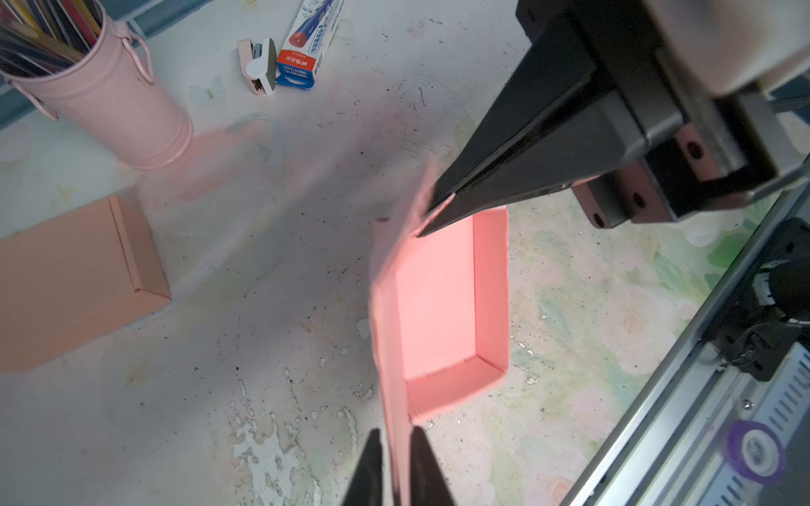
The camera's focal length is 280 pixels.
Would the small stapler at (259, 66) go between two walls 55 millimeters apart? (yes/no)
Yes
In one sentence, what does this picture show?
Robot grippers work over a worn, floral-patterned table, around an open pink box, with a closed box, a pail of pencils and a few small stationery items nearby.
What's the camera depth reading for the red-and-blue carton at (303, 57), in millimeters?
365
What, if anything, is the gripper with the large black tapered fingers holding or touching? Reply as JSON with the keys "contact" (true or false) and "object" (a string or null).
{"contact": true, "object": "pink box lid or flap"}
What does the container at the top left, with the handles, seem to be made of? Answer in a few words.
Pink-painted metal
